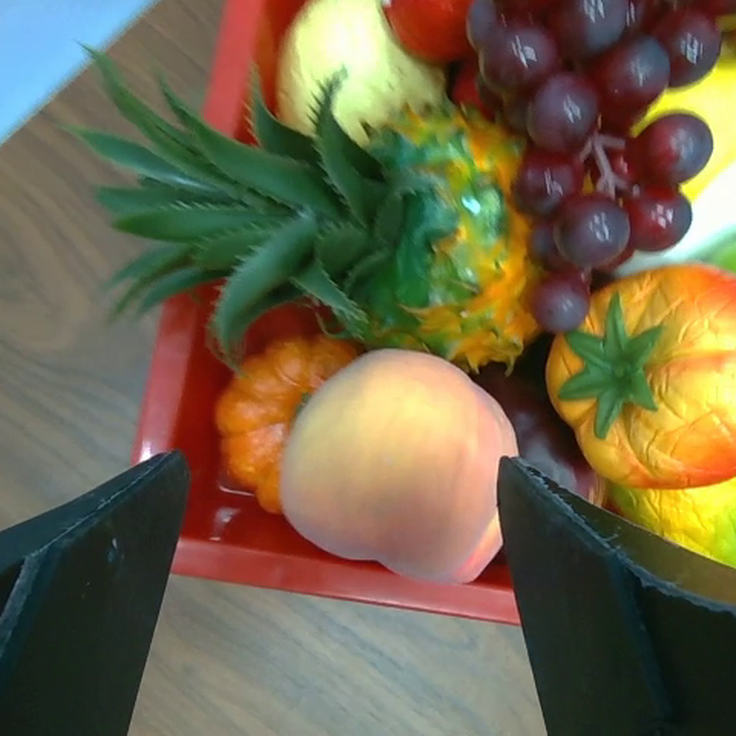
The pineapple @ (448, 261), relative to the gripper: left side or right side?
right
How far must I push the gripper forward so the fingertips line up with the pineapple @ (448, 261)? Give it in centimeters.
roughly 7.0 centimetres
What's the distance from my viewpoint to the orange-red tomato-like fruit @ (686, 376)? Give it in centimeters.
roughly 17.0 centimetres
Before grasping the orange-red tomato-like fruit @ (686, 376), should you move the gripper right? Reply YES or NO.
YES
